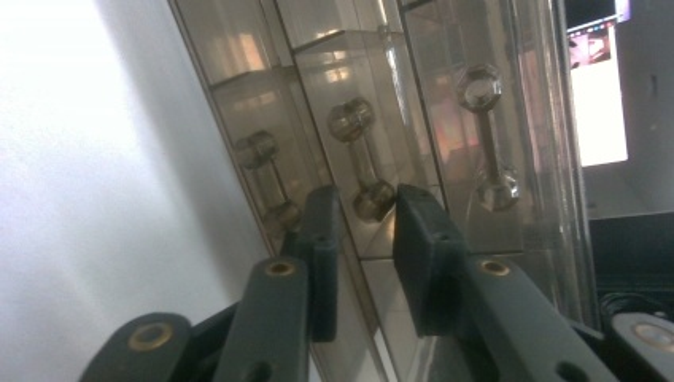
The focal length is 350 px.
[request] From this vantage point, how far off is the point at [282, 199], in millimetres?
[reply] 100 mm.
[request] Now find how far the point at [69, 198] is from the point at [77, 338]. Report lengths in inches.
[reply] 1.3 in.
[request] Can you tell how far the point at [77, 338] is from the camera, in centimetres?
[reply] 7.9 cm.
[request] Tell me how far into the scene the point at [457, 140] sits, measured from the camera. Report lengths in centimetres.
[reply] 9.0 cm.
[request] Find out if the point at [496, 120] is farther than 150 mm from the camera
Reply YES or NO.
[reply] NO.
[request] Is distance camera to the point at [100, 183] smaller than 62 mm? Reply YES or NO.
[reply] NO.
